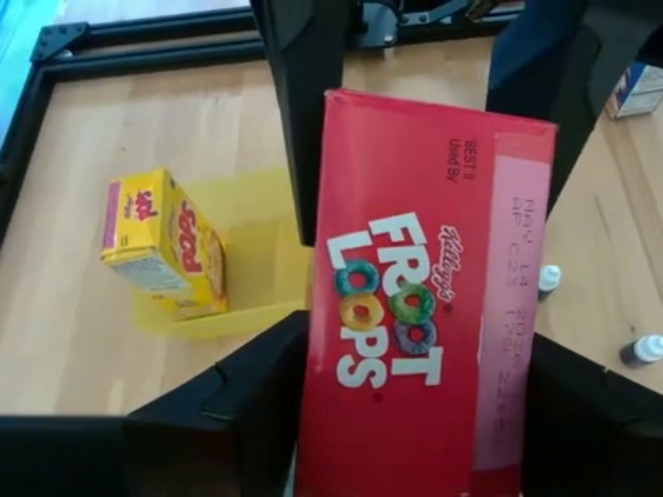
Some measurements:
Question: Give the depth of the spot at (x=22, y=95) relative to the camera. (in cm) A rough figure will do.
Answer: 54 centimetres

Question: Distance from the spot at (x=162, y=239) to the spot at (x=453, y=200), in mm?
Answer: 267 millimetres

